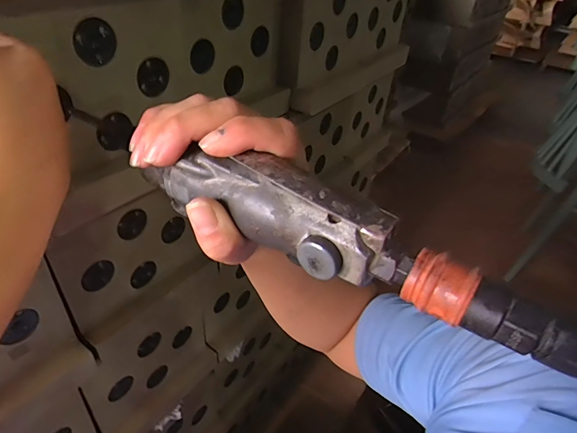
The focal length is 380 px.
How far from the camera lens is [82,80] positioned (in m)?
0.313

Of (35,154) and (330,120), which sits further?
(330,120)

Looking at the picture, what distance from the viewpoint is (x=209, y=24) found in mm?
421

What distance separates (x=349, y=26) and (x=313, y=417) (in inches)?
33.95

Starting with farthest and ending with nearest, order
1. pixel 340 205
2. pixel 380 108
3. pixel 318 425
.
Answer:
1. pixel 318 425
2. pixel 380 108
3. pixel 340 205

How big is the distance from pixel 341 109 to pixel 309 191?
533 millimetres

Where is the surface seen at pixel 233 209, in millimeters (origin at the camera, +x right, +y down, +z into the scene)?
(-29, -4, 202)

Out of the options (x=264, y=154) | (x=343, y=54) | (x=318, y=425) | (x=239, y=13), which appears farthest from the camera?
(x=318, y=425)

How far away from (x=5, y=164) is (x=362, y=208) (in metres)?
0.175

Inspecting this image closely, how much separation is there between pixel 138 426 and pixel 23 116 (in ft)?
1.577

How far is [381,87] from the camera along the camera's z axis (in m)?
0.790

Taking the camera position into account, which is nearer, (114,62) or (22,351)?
(114,62)

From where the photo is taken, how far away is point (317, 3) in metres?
0.511

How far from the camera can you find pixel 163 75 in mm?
377

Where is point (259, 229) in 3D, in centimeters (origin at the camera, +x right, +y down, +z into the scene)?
(-1.5, 0.7, 19.6)

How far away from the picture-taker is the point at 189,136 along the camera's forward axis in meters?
0.204

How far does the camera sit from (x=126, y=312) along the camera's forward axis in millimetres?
450

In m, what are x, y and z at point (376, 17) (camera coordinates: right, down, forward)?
(0.156, -0.352, 0.679)

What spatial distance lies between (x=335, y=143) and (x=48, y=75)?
1.796 feet

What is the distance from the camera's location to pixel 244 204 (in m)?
0.198

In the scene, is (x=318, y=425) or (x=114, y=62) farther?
(x=318, y=425)

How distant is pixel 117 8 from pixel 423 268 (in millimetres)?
311

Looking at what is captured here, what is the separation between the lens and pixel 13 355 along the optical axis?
1.170 feet
